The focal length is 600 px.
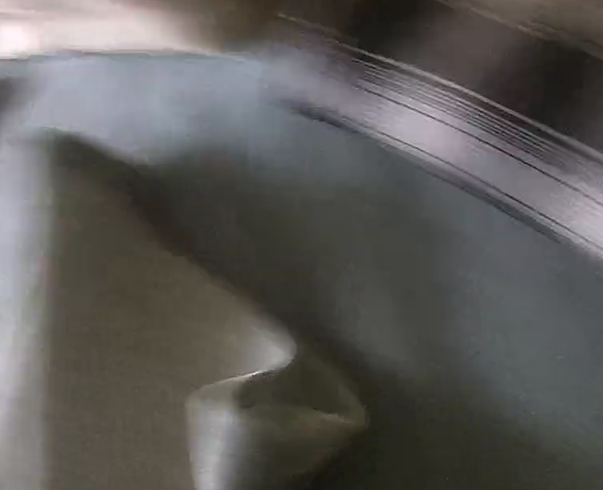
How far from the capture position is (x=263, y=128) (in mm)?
236

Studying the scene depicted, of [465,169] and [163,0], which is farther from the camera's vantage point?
[163,0]

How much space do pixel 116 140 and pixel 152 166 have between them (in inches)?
1.27

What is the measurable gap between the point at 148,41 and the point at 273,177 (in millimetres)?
97

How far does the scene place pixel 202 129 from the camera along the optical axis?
0.823 ft

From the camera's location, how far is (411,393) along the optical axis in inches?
6.92

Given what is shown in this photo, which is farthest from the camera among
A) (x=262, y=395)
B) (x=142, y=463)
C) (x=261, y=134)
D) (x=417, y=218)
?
(x=261, y=134)

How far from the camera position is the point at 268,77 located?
0.800 ft

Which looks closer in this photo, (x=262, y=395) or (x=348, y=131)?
(x=262, y=395)

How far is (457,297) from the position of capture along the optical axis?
0.179m

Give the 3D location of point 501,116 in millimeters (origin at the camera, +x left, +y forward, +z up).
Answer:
(-58, 165, 39)

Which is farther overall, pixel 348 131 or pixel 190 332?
pixel 348 131

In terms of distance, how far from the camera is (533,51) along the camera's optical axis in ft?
0.539

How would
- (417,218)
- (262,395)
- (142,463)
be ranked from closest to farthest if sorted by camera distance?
1. (262,395)
2. (142,463)
3. (417,218)

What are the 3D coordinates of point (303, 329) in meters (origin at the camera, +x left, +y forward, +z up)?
(-0.001, 0.199, -0.028)

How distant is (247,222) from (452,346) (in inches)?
3.54

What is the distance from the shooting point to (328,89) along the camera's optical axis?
0.193m

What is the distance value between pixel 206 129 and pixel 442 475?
16.6cm

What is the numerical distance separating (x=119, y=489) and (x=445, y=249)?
124 mm

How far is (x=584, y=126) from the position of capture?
153 mm

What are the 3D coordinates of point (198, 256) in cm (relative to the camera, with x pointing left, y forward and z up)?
(3.9, 22.6, -0.4)

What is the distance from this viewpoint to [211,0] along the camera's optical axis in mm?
229

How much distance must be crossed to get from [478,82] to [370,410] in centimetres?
10.6
